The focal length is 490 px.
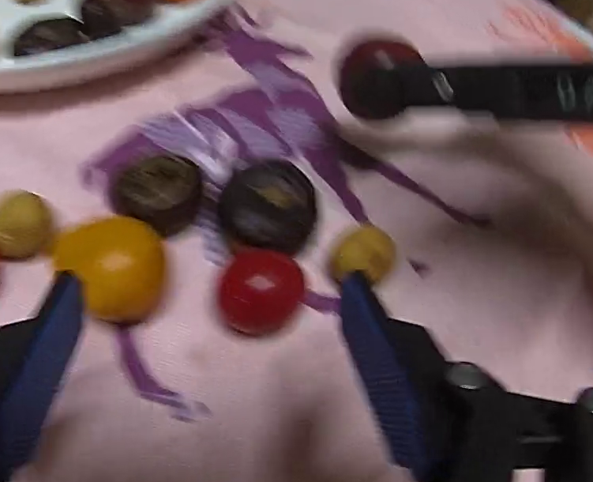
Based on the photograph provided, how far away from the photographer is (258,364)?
16.8 cm

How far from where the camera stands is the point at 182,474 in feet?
0.456

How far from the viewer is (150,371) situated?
15.8 cm

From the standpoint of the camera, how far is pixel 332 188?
222 mm

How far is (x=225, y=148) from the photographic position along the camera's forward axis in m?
0.222

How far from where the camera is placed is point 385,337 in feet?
0.307

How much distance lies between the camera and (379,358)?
0.311 ft

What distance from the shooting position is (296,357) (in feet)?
0.565

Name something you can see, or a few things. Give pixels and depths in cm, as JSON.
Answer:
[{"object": "red cherry tomato", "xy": [260, 291], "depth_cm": 16.1}, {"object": "yellow-orange fruit", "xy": [116, 268], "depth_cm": 14.5}]

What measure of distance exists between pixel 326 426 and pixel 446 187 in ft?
0.440

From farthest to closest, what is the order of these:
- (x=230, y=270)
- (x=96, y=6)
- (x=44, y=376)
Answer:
(x=96, y=6)
(x=230, y=270)
(x=44, y=376)

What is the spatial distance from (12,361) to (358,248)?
0.424 feet

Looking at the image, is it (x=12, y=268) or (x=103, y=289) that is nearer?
(x=103, y=289)

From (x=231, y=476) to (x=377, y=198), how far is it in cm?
13.7

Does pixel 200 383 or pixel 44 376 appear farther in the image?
pixel 200 383

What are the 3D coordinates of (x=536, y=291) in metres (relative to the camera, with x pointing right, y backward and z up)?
(0.112, -0.207, -0.027)

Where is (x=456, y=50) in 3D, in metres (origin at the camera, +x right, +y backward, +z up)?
(0.120, -0.318, 0.130)

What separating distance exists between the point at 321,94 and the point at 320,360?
0.154 m
